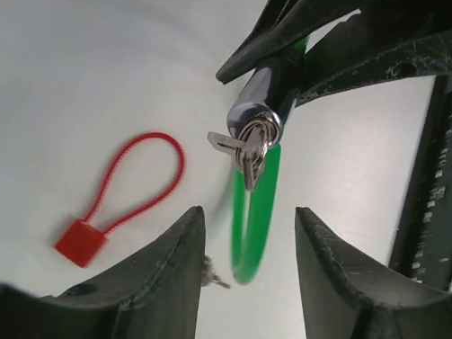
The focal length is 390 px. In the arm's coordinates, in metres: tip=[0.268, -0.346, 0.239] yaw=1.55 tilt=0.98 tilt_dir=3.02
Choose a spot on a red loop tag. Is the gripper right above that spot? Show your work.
Red loop tag: pixel (81, 243)
Spot straight below the gripper: (217, 209)
Error right in the picture ~ -0.120 m
Error up in the picture ~ -0.029 m
Picture right, in the arm's axes = (cos(yaw), sin(yaw)) = (cos(1.55), sin(1.55)) = (0.021, 1.000)
Picture up, in the arm's axes = (-sin(yaw), cos(yaw)) = (-1.000, 0.021)
Move = error right * picture right + error up * picture up = -0.120 * (0.021, 1.000) + (-0.029) * (-1.000, 0.021) = (0.026, -0.121) m
Target = tip + move = (0.268, -0.346) + (0.026, -0.121) = (0.294, -0.467) m
Distance to move = sqrt(0.026**2 + (-0.121)**2) = 0.124 m
Lined up (within 0.02 m)? 0.124 >= 0.02, so no
